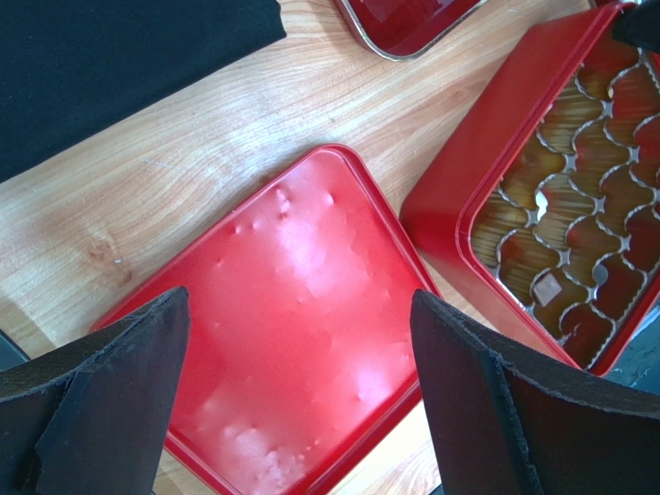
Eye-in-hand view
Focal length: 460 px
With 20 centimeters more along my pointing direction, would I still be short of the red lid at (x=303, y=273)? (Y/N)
N
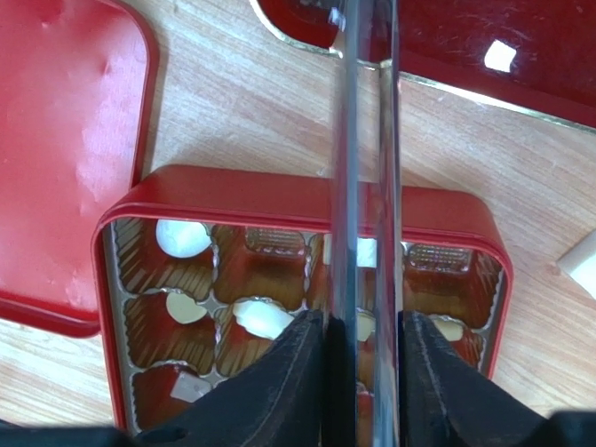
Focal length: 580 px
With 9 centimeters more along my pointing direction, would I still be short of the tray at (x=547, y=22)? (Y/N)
Y
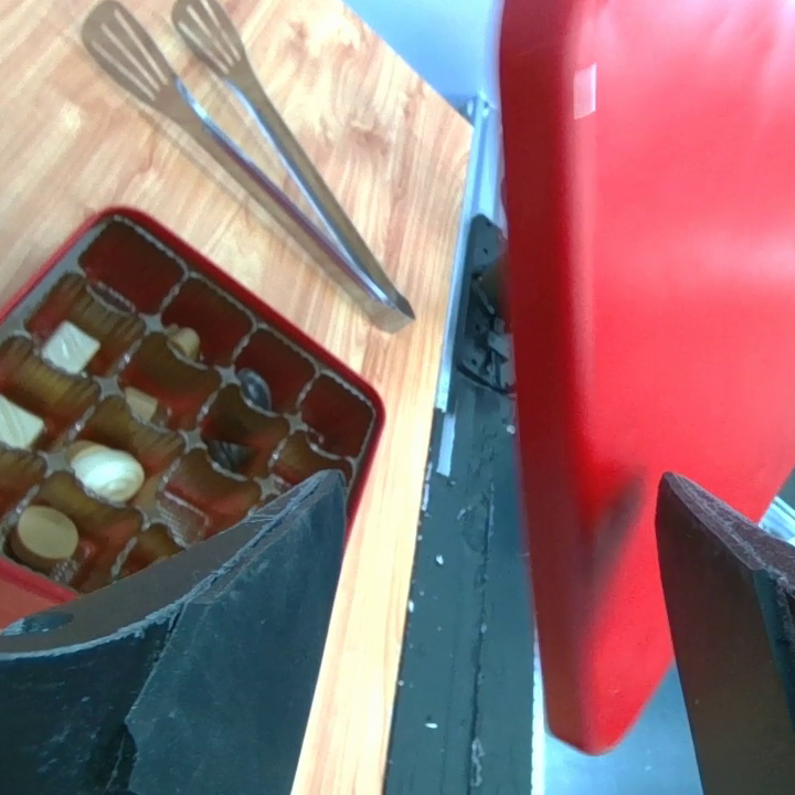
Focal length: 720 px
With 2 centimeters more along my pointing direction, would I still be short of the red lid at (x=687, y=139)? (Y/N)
Y
